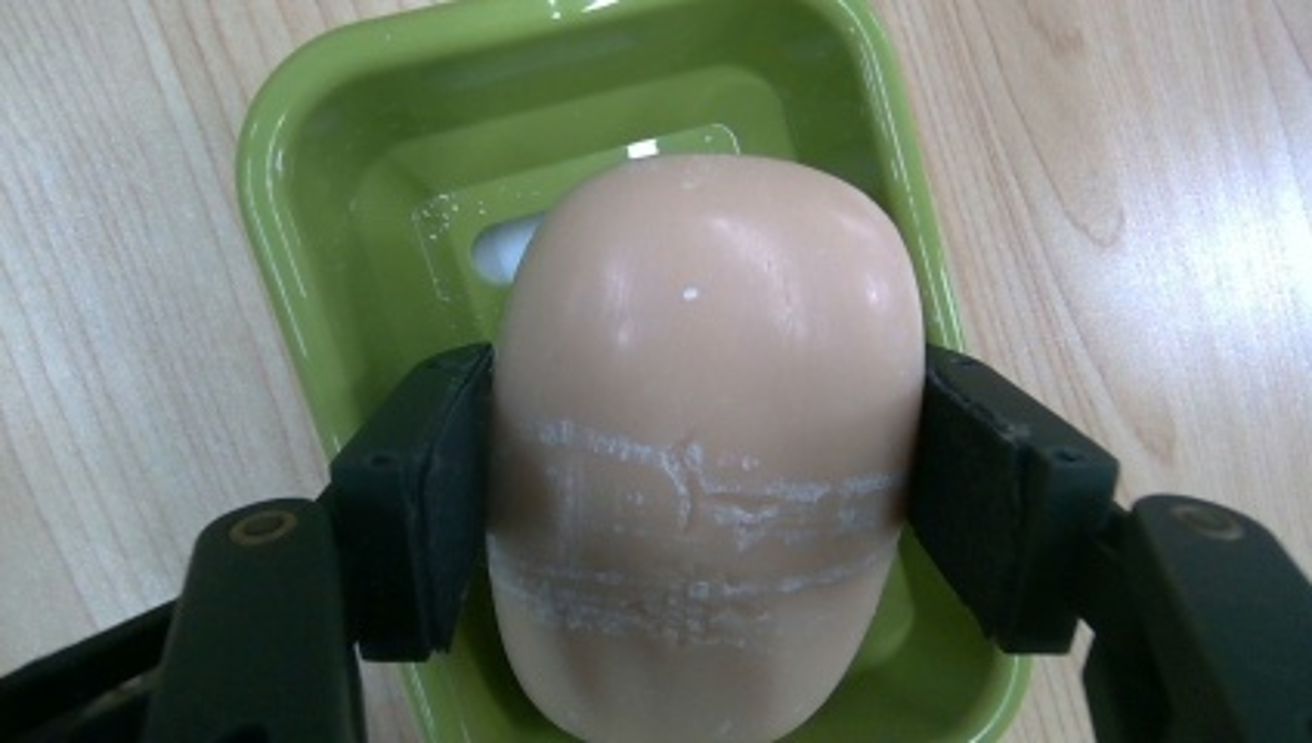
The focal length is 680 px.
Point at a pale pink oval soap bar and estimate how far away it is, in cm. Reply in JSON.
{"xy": [713, 345], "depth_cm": 7.4}
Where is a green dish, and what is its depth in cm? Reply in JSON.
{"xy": [434, 119], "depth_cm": 10.1}
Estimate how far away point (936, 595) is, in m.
0.115
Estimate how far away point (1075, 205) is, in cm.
14.5
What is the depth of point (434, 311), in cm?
11.2
